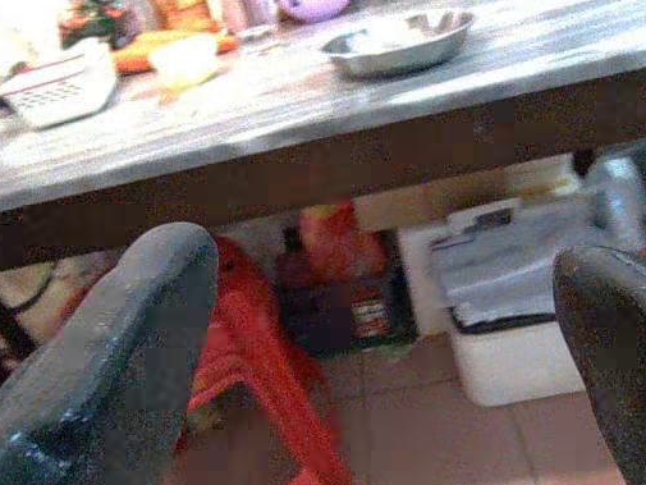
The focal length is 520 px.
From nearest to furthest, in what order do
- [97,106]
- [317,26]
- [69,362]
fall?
[69,362]
[97,106]
[317,26]

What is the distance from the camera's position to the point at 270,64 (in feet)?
2.108

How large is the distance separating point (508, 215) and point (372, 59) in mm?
595

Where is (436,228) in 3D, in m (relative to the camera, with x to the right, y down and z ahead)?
(0.220, -0.027, 0.990)

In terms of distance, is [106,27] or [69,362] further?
[106,27]

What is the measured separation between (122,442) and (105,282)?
0.023 metres

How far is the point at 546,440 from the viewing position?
0.894 meters

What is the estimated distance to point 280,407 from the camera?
762mm

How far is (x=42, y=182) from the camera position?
467 millimetres

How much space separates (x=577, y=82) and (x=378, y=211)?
61.8 cm

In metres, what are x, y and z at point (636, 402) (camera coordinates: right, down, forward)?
(0.046, 0.023, 0.074)

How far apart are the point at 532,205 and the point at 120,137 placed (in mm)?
758

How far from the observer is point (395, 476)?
0.920 meters

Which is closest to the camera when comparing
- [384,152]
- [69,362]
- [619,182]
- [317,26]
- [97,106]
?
[69,362]

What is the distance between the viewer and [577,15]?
49.5 cm

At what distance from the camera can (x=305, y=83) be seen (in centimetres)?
52.4

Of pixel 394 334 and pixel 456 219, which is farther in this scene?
pixel 394 334

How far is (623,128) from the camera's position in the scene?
445 millimetres

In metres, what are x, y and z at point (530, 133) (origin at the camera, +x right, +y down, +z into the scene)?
(0.187, -0.098, 0.453)

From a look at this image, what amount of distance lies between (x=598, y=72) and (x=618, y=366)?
0.383m

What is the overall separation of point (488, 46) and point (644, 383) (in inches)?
18.55

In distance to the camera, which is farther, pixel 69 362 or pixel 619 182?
pixel 619 182

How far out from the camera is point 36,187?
46.2cm
